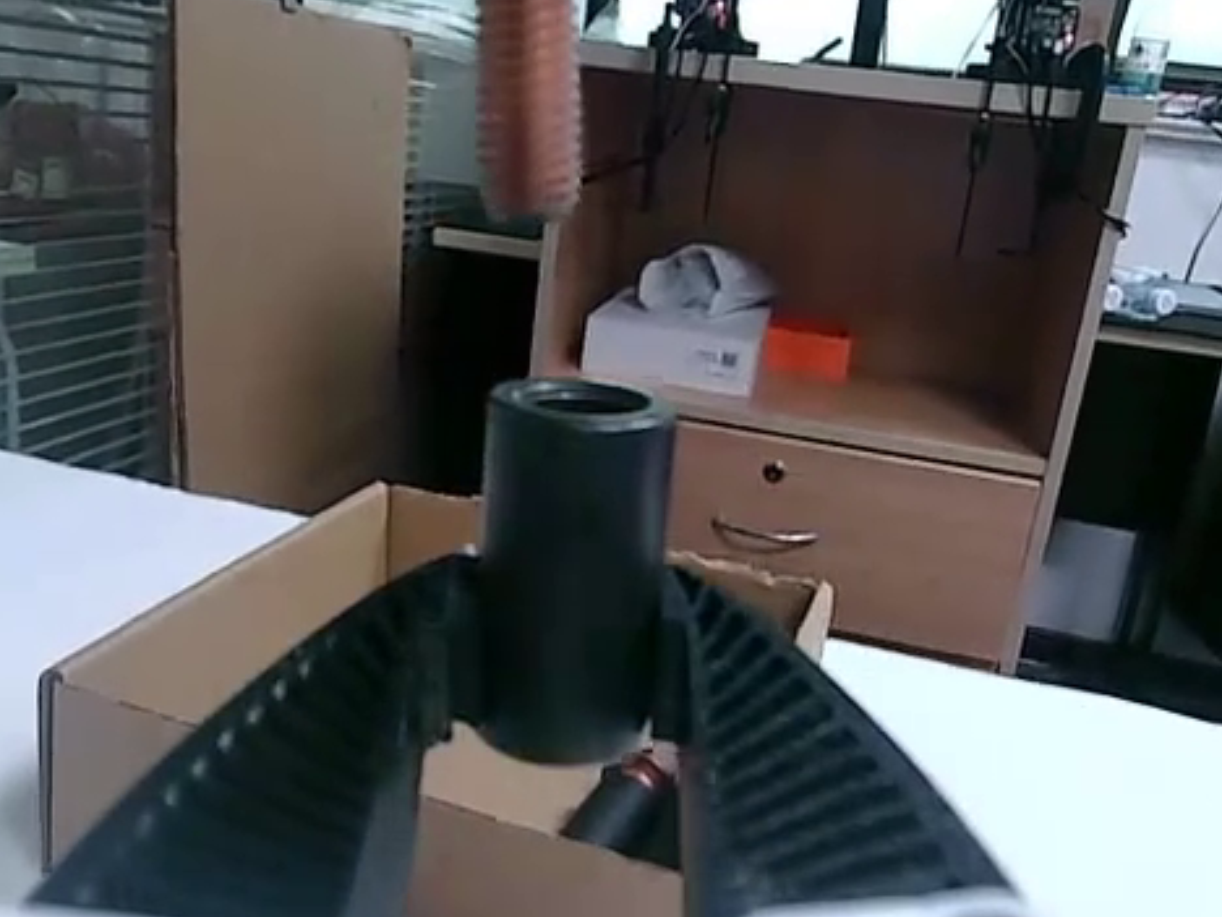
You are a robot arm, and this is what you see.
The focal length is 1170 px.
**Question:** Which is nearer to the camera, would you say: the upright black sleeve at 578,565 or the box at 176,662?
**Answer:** upright black sleeve

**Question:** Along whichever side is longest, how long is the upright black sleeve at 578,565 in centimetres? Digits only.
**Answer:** 4.1

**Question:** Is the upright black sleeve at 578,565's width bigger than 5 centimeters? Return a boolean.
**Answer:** False

